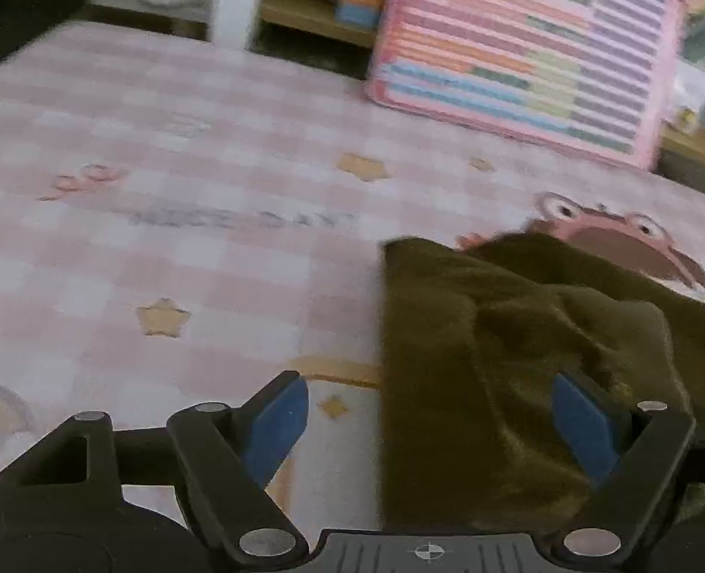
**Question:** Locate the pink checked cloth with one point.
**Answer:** (97, 195)

